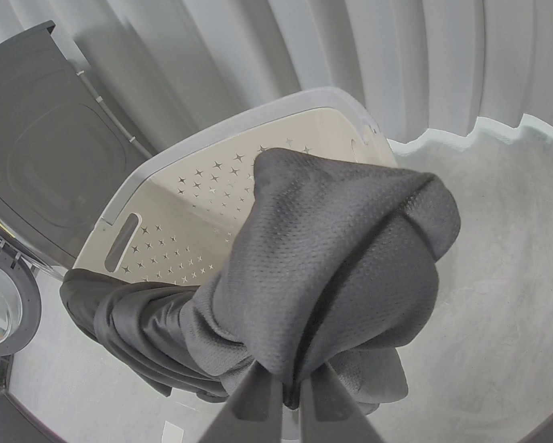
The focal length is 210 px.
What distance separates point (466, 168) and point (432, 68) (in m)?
0.310

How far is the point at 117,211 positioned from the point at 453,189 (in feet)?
2.473

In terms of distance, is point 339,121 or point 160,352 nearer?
point 160,352

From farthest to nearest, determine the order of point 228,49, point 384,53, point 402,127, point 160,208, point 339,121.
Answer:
point 402,127
point 228,49
point 384,53
point 160,208
point 339,121

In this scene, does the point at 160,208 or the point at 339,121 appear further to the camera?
the point at 160,208

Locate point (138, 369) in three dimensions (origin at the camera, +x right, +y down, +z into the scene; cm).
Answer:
(-14.8, 15.3, 16.5)

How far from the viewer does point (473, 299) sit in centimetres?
28.3

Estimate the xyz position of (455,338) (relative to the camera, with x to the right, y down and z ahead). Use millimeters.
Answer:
(319, 207, 262)

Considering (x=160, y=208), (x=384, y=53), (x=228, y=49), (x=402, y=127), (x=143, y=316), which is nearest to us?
(x=143, y=316)

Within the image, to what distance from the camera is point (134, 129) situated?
569 millimetres

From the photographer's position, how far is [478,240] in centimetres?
34.2

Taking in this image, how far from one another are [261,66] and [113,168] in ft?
1.555

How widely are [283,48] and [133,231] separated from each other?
0.575 m

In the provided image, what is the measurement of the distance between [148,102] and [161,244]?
0.532m

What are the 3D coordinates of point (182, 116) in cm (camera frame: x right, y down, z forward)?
(-30.6, -34.3, 61.1)

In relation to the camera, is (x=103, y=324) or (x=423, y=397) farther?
(x=423, y=397)

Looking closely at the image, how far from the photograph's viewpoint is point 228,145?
29.8 centimetres

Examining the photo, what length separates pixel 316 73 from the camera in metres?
0.490

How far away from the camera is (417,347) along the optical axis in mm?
285

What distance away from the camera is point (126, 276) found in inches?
11.43

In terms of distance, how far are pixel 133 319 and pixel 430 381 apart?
43.4cm

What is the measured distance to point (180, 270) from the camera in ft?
1.288

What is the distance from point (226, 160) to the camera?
318mm
